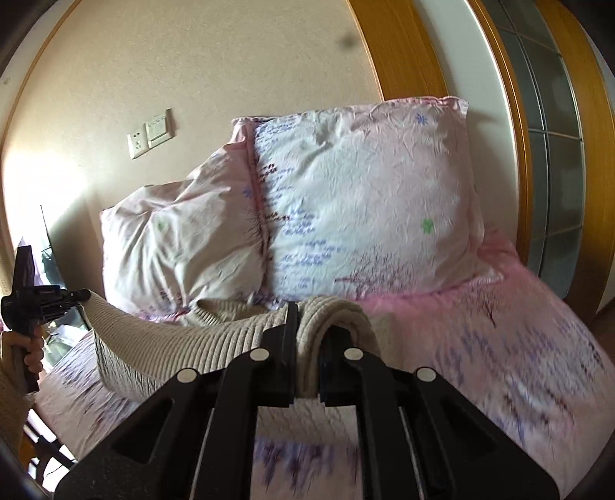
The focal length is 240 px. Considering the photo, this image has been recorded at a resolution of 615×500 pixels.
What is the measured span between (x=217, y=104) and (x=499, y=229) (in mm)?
764

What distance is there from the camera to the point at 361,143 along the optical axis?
1.189 ft

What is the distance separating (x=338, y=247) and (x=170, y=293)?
35.8 cm

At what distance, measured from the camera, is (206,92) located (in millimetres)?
440

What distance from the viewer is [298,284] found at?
41.9 cm

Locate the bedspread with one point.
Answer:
[500,346]

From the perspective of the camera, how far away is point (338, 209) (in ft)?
1.233

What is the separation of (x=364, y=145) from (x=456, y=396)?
15.14 inches

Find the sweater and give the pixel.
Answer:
(185, 342)

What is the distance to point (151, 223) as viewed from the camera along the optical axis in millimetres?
433

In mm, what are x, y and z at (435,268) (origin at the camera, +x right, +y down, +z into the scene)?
(213, 27, 348)

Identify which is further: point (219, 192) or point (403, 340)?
point (219, 192)

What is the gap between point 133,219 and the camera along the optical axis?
17.55 inches

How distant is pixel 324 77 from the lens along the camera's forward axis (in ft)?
1.334

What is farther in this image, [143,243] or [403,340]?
[143,243]

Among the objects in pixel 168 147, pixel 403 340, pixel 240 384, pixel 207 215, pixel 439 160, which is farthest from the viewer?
pixel 168 147

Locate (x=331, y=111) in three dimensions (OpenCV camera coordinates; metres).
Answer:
(0.045, -0.259, 0.375)

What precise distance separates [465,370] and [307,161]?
1.338 ft

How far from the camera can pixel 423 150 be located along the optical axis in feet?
1.107
